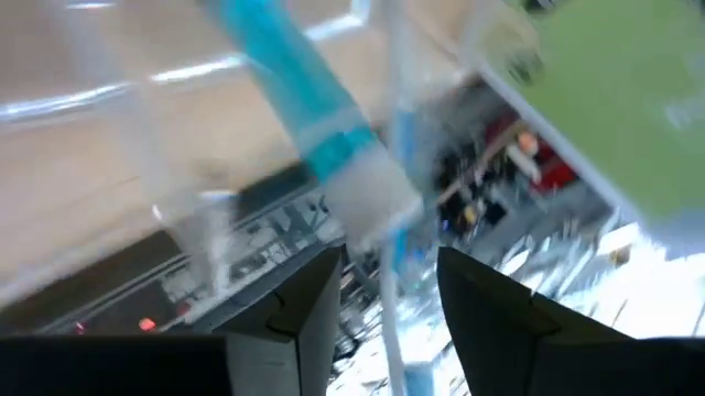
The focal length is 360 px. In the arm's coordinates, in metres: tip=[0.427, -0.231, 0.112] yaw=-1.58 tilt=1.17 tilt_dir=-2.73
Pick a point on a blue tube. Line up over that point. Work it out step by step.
Blue tube: pixel (310, 99)
Where the gripper would land: (186, 47)
Gap right in the image ~ 0.014 m
Gap up in the image ~ 0.017 m, after correcting for the viewing angle (in raw pixels, the point is below the landing spot)
Image right, in the arm's axes = (cos(yaw), sin(yaw)) = (cos(-1.58), sin(-1.58)) = (-0.009, -1.000)
Image up, in the arm's axes = (-sin(yaw), cos(yaw)) = (1.000, -0.009)
Move = gap right * image right + gap up * image up = 0.014 * (-0.009, -1.000) + 0.017 * (1.000, -0.009) = (0.017, -0.014) m
New position = tip + move = (0.427, -0.231) + (0.017, -0.014) = (0.444, -0.245) m
Length of the move = sqrt(0.017**2 + (-0.014)**2) = 0.022 m
Already lined up (within 0.02 m)? 0.022 >= 0.02, so no
